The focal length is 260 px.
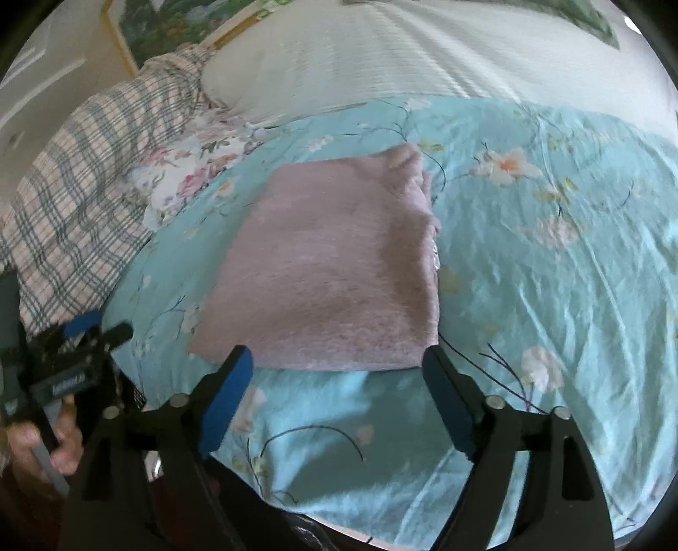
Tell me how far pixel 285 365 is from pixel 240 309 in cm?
7.2

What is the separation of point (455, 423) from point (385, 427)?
91 mm

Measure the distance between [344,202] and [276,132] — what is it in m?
0.536

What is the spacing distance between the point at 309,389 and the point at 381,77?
0.629 meters

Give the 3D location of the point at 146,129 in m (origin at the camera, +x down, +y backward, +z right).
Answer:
(-0.443, -0.521, -0.556)

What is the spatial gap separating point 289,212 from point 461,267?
0.624ft

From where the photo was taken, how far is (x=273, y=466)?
0.532 ft

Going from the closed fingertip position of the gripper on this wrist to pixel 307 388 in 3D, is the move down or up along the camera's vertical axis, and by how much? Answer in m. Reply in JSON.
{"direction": "down", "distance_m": 0.047}

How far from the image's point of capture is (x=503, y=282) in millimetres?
176

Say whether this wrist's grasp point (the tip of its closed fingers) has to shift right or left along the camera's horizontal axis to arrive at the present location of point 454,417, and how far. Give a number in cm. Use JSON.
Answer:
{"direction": "right", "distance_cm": 4.0}

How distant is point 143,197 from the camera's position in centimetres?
55.0

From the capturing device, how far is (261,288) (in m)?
0.233

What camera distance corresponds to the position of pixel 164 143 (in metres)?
0.599

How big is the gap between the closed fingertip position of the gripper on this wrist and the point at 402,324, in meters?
0.050

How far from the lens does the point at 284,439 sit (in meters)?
0.172

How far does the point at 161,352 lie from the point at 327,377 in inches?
9.13

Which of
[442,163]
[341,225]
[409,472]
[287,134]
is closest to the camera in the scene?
[409,472]

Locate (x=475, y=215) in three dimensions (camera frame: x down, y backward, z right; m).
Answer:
(-0.069, -0.248, 0.150)

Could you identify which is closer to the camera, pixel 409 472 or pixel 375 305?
pixel 409 472

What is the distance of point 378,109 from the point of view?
494 millimetres

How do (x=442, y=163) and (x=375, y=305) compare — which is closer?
(x=375, y=305)

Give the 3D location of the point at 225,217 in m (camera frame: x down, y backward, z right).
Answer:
(-0.119, -0.455, -0.209)

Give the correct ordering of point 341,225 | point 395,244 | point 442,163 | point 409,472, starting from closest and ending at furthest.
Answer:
1. point 409,472
2. point 395,244
3. point 341,225
4. point 442,163

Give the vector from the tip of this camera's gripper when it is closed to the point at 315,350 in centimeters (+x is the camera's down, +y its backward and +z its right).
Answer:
(1.2, -4.5, -1.5)

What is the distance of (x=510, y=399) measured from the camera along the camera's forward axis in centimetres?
11.6

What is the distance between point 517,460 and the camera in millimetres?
90

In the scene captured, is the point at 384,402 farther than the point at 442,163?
No
